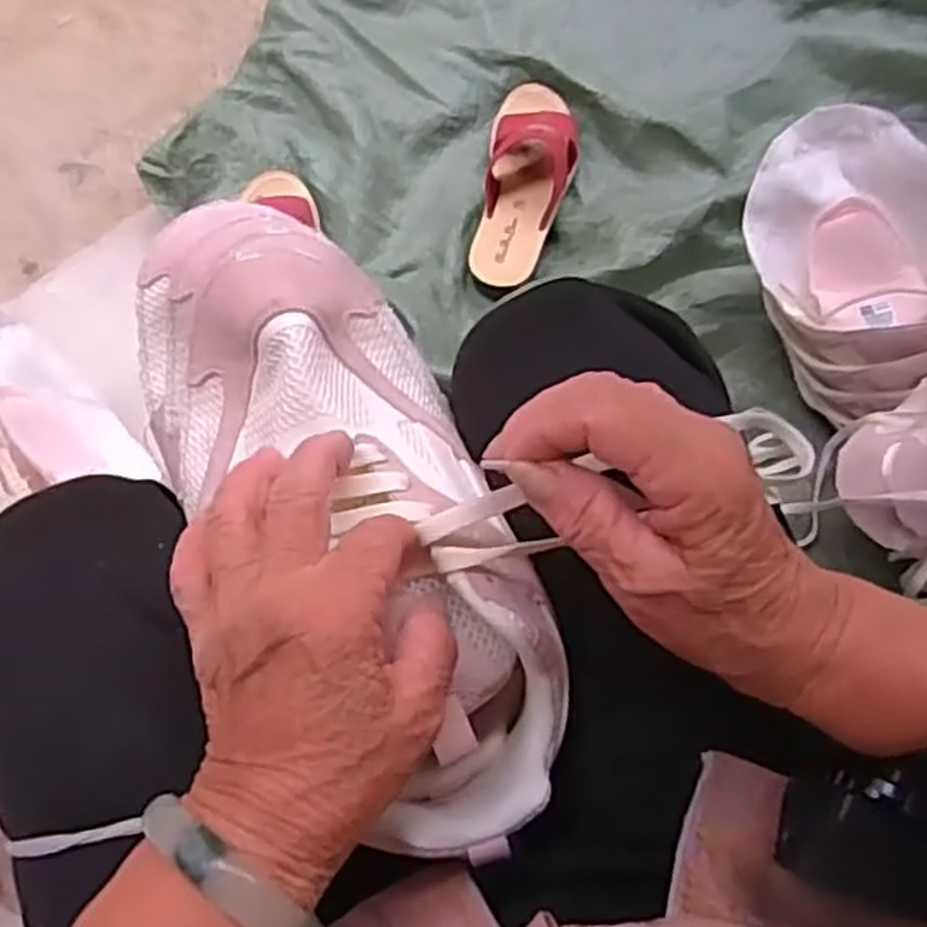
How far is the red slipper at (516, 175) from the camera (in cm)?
89.6
